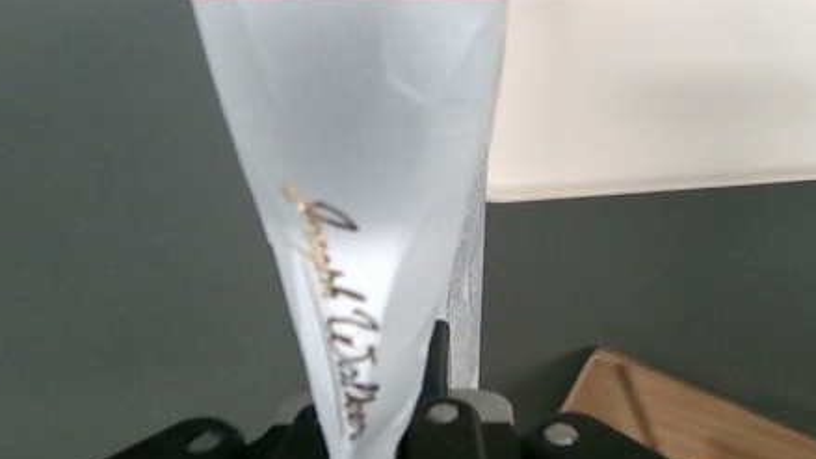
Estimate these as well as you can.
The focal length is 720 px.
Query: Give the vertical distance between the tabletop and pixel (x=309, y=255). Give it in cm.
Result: 36.1 centimetres
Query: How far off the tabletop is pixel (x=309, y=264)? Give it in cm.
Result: 36.1 centimetres
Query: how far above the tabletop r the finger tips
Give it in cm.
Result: 29.8 centimetres
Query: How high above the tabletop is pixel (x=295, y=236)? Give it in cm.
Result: 36.1 centimetres
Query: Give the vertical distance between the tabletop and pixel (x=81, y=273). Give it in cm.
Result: 0.0 centimetres
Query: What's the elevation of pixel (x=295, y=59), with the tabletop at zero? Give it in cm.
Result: 36.1 centimetres
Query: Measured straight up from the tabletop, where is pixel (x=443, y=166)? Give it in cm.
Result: 35.8 centimetres
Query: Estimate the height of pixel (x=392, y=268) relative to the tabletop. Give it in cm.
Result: 36.0 centimetres
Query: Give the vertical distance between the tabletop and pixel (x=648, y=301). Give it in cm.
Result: 0.0 centimetres
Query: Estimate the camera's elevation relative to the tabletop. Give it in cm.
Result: 44.5 centimetres
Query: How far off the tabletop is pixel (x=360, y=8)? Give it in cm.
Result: 36.0 centimetres
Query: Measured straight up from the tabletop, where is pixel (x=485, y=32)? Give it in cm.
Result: 35.6 centimetres
